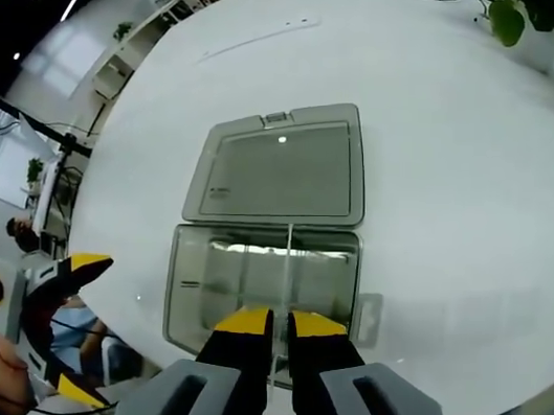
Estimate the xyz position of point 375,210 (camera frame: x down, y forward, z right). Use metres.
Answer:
(0.002, 0.175, 0.083)

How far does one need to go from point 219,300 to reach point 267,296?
0.05m

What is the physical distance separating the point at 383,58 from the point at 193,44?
1.725ft

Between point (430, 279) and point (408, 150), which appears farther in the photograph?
point (408, 150)

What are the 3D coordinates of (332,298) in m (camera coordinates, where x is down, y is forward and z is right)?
(0.074, 0.165, 0.045)

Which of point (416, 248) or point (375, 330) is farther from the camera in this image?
point (416, 248)

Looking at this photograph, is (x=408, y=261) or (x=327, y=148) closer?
(x=408, y=261)

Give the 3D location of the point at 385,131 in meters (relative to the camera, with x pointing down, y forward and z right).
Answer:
(-0.076, 0.191, 0.107)

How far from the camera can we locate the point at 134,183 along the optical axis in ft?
1.10

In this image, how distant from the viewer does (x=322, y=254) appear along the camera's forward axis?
0.591 feet

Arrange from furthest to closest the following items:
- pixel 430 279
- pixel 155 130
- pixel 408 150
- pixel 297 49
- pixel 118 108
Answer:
pixel 118 108
pixel 155 130
pixel 297 49
pixel 408 150
pixel 430 279

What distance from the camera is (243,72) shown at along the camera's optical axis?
30.8 centimetres

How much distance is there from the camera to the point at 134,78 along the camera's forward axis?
609mm

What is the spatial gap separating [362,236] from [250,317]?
0.12 metres

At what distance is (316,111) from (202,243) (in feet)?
0.56

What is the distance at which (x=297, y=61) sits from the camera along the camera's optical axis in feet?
0.89

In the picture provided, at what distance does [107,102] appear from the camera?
336.9 centimetres

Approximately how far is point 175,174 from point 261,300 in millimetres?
211

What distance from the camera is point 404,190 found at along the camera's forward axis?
6.66 inches

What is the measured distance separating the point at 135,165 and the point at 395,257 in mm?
429

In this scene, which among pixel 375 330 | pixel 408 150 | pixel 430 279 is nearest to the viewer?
pixel 375 330

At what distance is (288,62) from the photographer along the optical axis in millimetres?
277

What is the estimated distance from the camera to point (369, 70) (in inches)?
8.68
